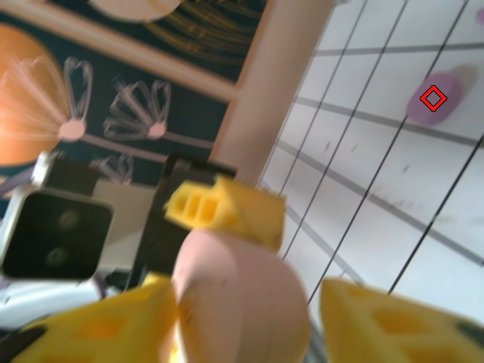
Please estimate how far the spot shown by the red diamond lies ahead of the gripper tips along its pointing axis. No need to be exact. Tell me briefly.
The spot shown by the red diamond: 268 mm.
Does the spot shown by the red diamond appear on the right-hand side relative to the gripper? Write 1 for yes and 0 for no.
1
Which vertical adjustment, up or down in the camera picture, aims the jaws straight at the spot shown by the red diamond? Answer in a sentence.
It has to go up to point at the spot shown by the red diamond.
